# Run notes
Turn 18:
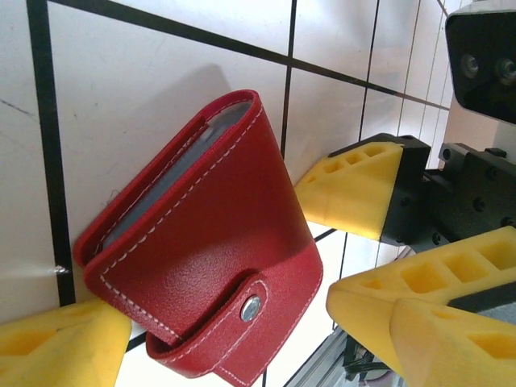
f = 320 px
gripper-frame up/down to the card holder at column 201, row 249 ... up: 1.6cm
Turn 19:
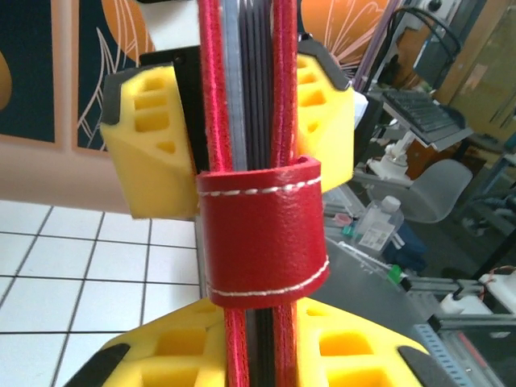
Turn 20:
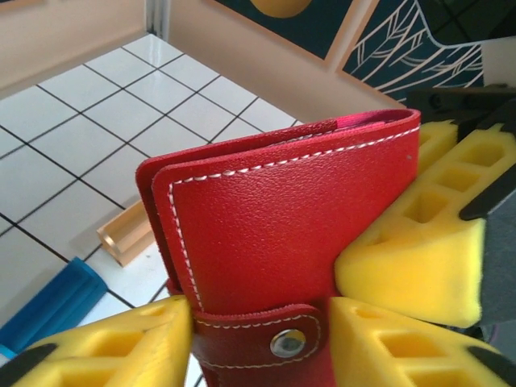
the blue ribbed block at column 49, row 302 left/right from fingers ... left: 22.4cm
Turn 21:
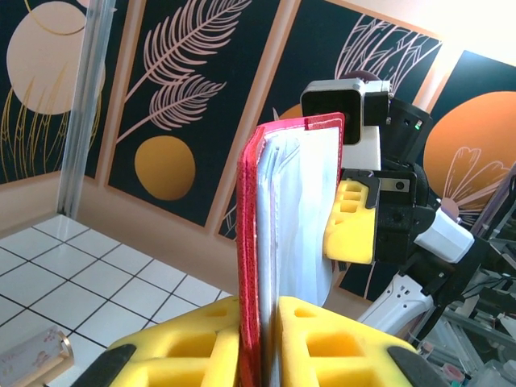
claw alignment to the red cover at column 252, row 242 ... left: 0.2cm / up: 3.2cm
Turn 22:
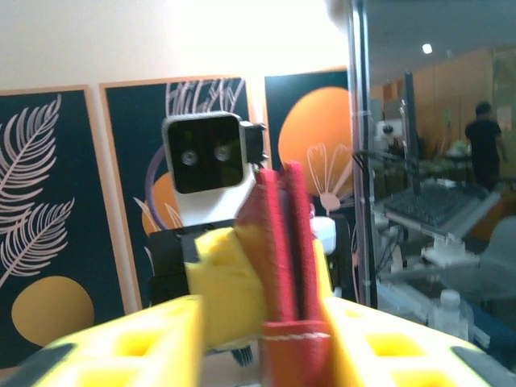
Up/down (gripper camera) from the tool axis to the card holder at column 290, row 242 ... up
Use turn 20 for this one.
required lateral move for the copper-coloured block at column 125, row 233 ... left
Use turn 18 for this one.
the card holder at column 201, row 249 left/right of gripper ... left
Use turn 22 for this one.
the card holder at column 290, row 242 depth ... 8.7cm
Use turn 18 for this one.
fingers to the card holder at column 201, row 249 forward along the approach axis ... 0.9cm
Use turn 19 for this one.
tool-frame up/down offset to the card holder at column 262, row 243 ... up: 4.0cm
